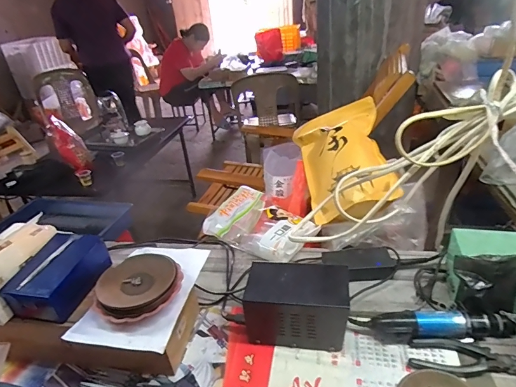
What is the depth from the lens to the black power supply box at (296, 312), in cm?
58.1
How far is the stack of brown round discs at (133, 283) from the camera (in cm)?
55.1
